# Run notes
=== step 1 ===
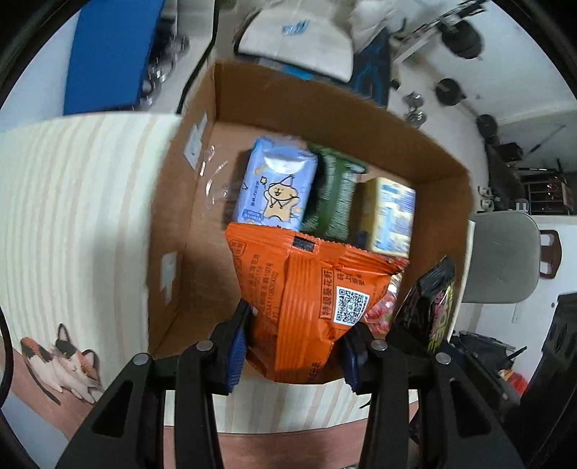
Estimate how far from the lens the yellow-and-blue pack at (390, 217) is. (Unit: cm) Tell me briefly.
I'd say 23.3 cm.
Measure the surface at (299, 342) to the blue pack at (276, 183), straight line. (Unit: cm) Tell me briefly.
Approximately 15.9 cm.
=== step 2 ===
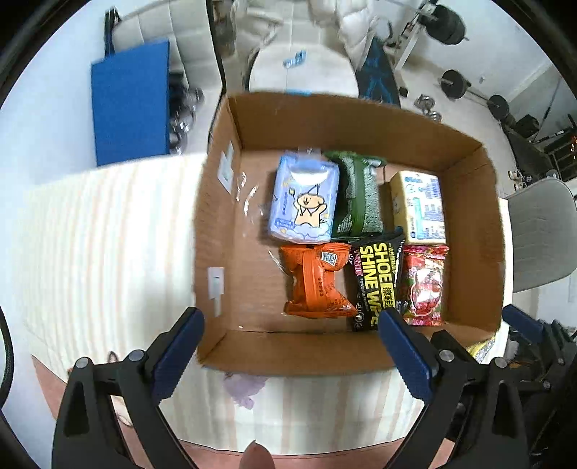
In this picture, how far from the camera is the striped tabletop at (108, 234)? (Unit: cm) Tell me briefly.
It's 25.1 cm away.
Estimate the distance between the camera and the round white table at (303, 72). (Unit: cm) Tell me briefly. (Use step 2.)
Around 63.3 cm.
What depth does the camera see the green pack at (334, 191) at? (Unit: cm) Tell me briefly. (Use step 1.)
Approximately 21.3 cm.
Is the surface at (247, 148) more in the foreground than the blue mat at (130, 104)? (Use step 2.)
yes
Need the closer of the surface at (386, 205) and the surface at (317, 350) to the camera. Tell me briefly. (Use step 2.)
The surface at (317, 350) is closer.
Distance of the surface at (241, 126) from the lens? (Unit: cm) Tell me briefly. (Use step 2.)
Estimated at 22.2 cm.
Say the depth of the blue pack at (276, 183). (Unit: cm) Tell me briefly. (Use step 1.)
That's 20.8 cm.
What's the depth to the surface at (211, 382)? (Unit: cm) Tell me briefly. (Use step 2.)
I'd estimate 23.4 cm.
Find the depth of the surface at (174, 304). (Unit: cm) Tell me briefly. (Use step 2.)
It's about 24.6 cm away.
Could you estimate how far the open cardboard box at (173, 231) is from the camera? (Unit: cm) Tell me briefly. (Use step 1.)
Somewhere near 17.0 cm.
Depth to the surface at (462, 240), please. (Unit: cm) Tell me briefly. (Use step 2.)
24.0 cm.
